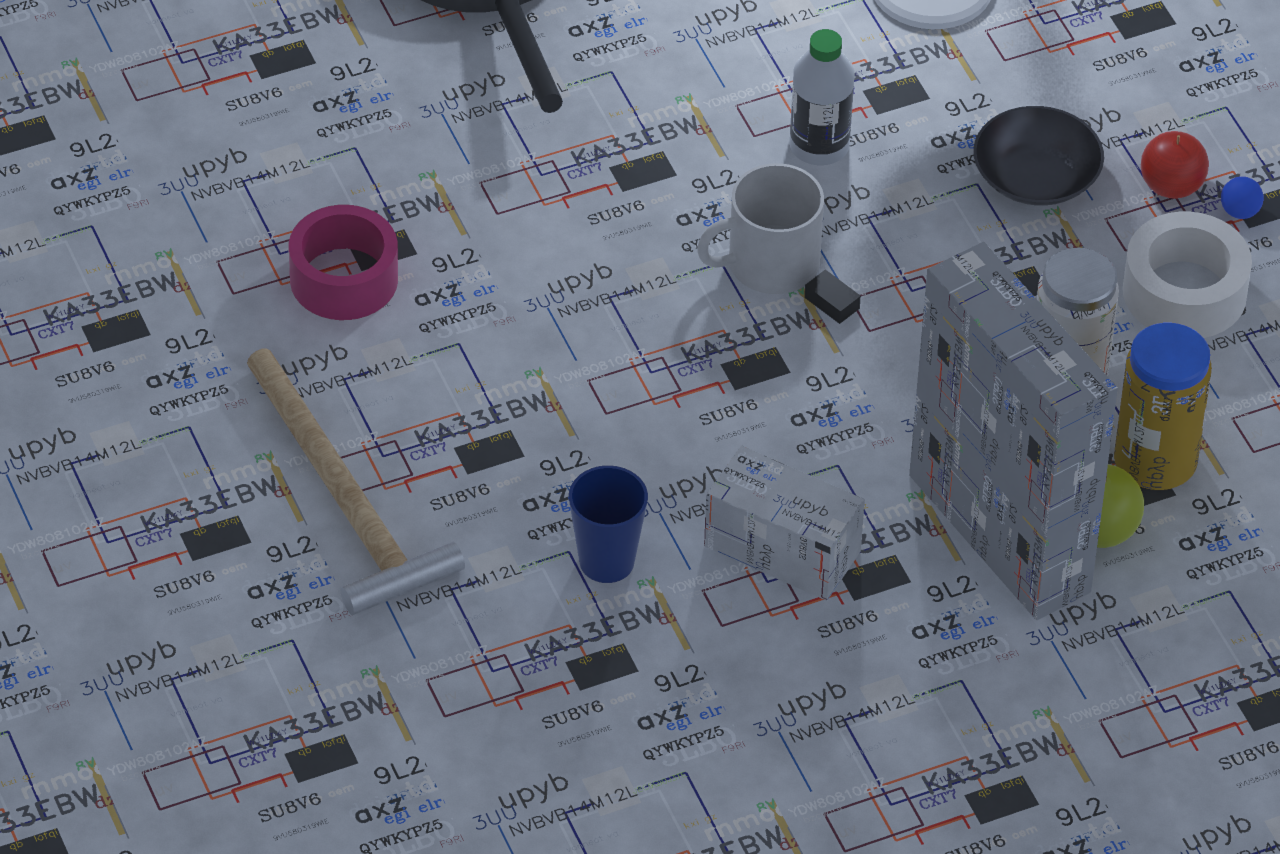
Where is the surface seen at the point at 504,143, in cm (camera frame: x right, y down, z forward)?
(-12.8, -26.8, 534.0)

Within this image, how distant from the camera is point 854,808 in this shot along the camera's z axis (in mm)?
4853

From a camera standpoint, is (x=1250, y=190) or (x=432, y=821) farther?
(x=1250, y=190)

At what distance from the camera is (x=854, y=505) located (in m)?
4.970

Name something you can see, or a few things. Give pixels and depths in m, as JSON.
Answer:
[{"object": "bottle", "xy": [822, 101], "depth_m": 5.262}, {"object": "ball", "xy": [1242, 197], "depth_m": 5.267}]

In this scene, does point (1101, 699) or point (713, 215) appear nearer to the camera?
point (1101, 699)

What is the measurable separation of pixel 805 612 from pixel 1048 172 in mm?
577

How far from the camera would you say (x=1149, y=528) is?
505.6 cm

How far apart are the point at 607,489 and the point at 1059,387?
442 millimetres

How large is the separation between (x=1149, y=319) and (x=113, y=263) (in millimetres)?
959

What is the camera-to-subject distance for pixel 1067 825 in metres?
4.846

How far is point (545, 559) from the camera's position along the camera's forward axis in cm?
502.1

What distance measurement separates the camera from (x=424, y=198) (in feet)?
17.367

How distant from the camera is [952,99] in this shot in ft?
17.675

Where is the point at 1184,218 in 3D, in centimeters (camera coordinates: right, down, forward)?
(50.4, -19.3, 523.1)

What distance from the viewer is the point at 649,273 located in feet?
17.188

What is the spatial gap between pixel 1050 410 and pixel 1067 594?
0.262 m
